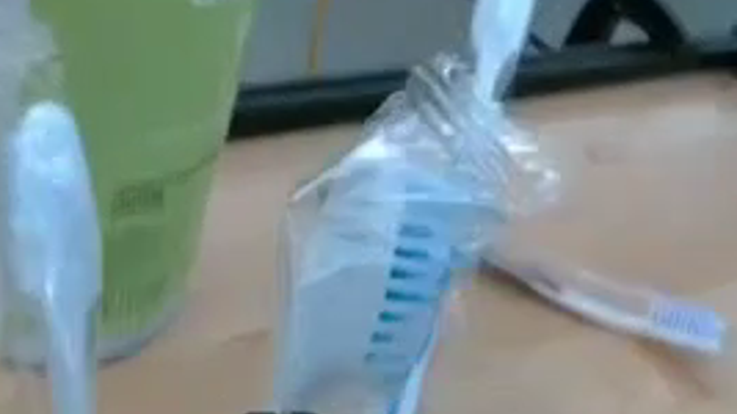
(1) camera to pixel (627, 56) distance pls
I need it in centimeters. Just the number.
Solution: 62.2
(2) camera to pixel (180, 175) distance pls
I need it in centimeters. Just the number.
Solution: 26.2
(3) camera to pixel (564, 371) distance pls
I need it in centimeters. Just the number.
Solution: 36.9
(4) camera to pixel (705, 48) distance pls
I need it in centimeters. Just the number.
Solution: 66.9
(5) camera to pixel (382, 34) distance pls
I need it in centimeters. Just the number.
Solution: 275.1
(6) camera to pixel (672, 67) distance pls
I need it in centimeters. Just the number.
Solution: 64.5
